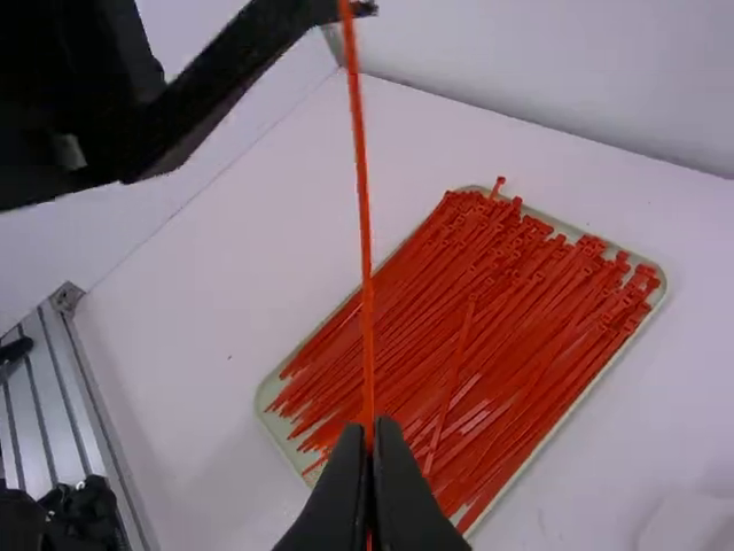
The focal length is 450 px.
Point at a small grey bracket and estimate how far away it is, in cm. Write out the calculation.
Location: (64, 301)
Edges: (59, 312), (72, 285)
Apparent size = sqrt((72 - 59)^2 + (312 - 285)^2) = 30 px
Real size ≈ 4.9 cm
Distance from the camera = focal length * real size / apparent size = 450 * 4.9 / 30 = 73.5 cm
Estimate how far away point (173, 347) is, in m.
0.605
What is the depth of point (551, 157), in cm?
54.9
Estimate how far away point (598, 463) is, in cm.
35.7
